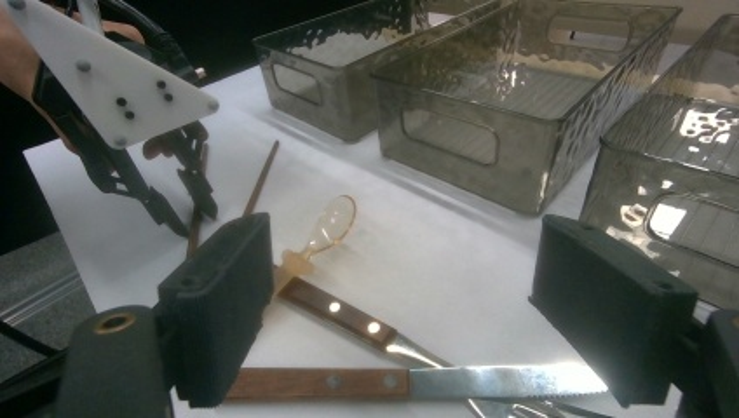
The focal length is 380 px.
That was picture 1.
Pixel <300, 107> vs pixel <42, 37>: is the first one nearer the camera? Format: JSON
{"answer": false}
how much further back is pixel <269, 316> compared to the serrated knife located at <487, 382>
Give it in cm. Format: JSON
{"answer_cm": 4.7}
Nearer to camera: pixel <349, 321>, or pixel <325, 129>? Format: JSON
{"answer": "pixel <349, 321>"}
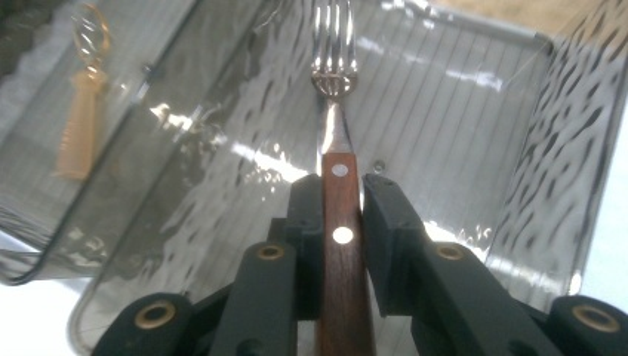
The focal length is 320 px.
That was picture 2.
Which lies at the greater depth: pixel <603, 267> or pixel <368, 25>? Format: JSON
{"answer": "pixel <368, 25>"}
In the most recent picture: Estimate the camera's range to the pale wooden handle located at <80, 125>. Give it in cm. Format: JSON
{"answer_cm": 22.1}
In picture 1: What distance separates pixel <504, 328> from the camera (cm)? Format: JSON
{"answer_cm": 20.6}
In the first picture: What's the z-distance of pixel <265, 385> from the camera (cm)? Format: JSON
{"answer_cm": 18.5}
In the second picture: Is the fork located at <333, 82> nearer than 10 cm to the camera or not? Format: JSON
{"answer": false}
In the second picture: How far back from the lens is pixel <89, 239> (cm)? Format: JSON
{"answer_cm": 14.2}
